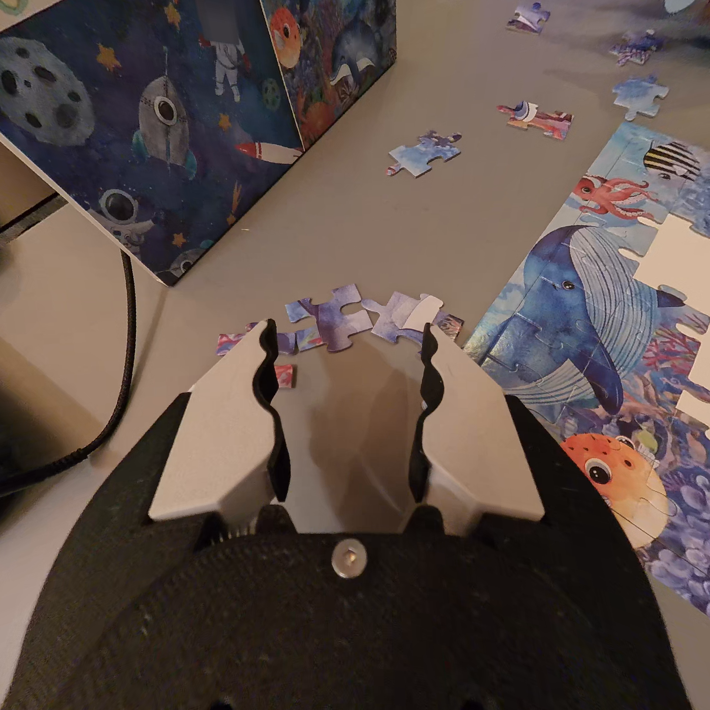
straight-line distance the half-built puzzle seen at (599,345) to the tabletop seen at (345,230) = 0.174 m
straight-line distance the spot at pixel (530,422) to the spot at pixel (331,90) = 0.281 m
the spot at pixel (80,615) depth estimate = 0.047 m
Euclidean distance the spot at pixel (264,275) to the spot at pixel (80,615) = 0.177 m
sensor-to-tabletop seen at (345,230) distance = 0.209 m
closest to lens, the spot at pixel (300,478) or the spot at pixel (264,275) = the spot at pixel (300,478)
